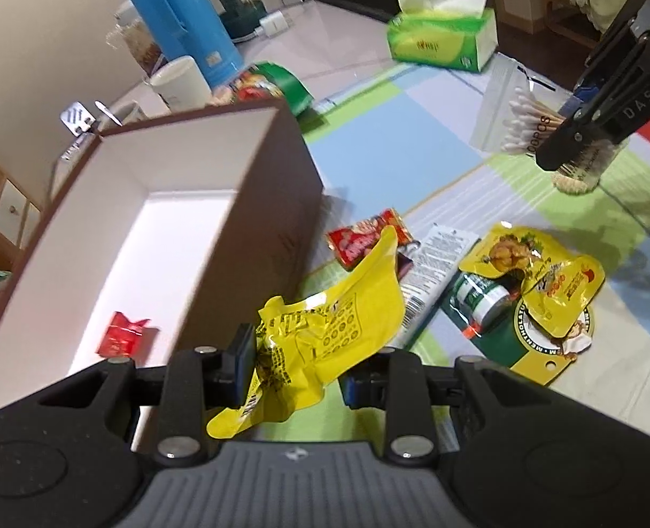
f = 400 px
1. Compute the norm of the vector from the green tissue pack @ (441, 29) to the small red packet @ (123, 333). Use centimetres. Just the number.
50.7
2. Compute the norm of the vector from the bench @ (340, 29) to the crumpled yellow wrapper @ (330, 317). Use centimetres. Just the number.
67.1
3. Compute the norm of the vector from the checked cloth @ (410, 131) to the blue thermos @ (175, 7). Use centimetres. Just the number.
44.8
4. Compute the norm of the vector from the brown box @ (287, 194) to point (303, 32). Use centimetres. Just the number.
53.5
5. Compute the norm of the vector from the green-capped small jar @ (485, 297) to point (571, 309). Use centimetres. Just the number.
7.2
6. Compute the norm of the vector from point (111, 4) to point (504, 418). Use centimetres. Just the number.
140.5
